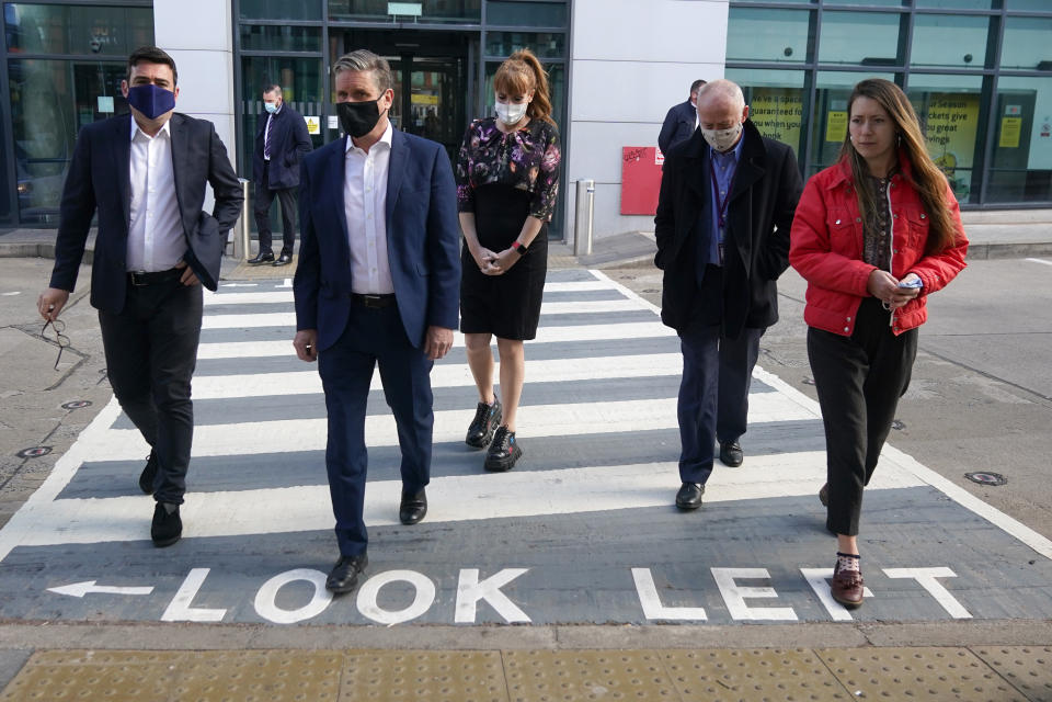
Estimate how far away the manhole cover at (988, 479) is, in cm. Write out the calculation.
Edge pixels: (964, 476), (1007, 480)
Physical size ≈ 22.7 cm
Size in the image = √((1007 - 964)² + (480 - 476)²) = 43 px
Focal length ≈ 1030 px
Depth = focal length · physical size / size in the image = 1030 · 22.7 / 43 = 543.7 cm
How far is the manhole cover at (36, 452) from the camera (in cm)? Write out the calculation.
Edge pixels: (16, 455), (52, 449)
Physical size ≈ 20.1 cm
Size in the image = √((52 - 16)² + (455 - 449)²) = 36 px
Depth = focal length · physical size / size in the image = 1030 · 20.1 / 36 = 575.1 cm
